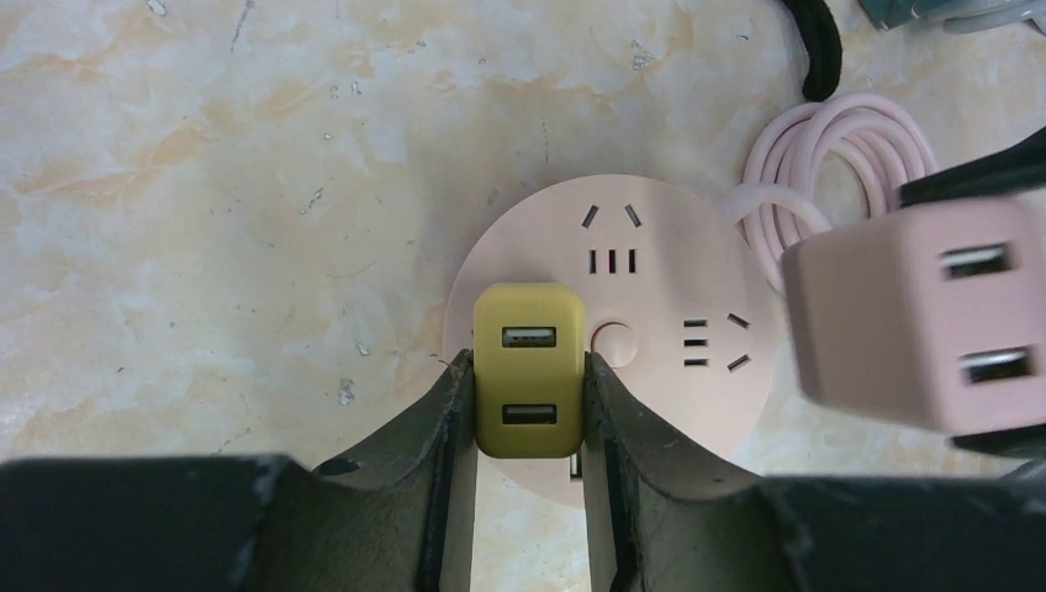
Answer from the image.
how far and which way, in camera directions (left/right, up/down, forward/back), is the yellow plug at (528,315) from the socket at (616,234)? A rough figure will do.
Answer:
3 cm left / 2 cm down / 4 cm back.
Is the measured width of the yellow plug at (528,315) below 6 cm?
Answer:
Yes.
